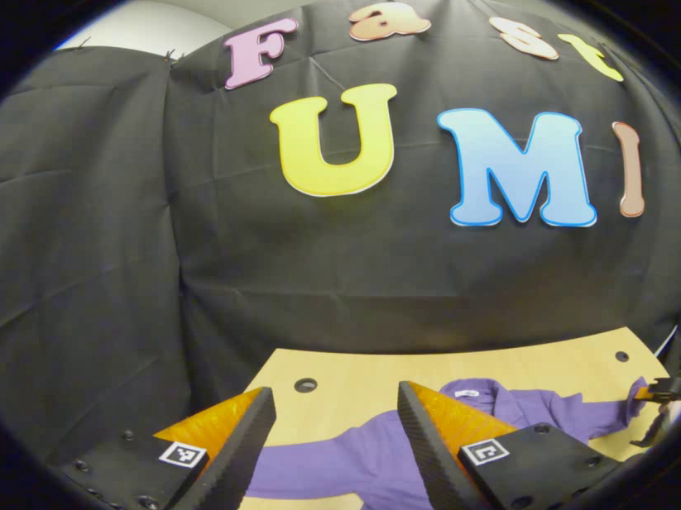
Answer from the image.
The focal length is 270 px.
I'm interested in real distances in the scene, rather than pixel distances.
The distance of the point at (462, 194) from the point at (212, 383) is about 1.313 metres.
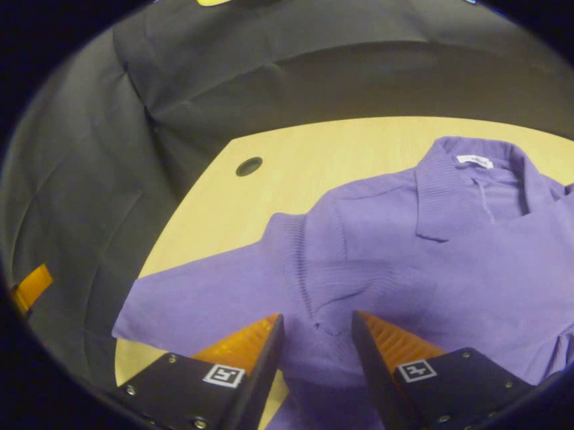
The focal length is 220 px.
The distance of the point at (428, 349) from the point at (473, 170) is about 0.228 metres.
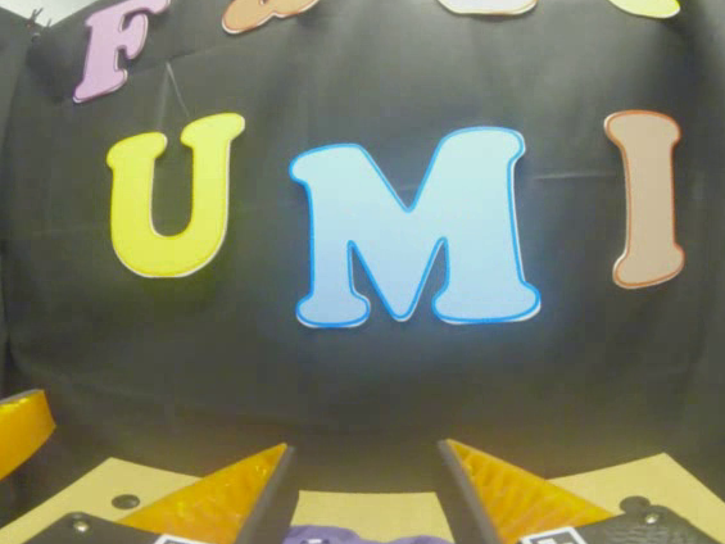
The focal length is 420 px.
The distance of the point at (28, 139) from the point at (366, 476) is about 1.206 metres.
